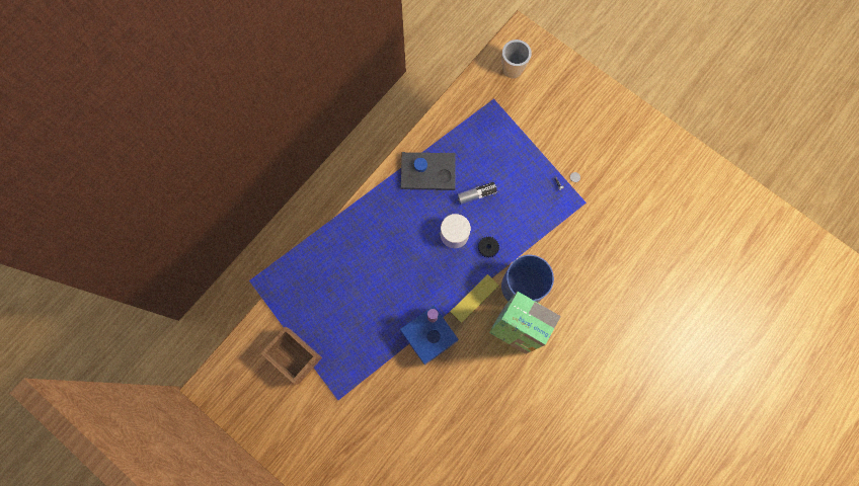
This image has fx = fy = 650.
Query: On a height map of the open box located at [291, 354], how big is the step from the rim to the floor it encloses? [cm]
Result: 3.8 centimeters
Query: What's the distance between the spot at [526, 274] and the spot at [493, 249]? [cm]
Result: 7.3 centimeters
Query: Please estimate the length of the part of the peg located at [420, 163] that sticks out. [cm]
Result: 1.1 centimeters
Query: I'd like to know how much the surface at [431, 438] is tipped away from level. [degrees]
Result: 0°
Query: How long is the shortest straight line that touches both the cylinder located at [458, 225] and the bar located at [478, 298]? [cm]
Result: 6.8 centimeters
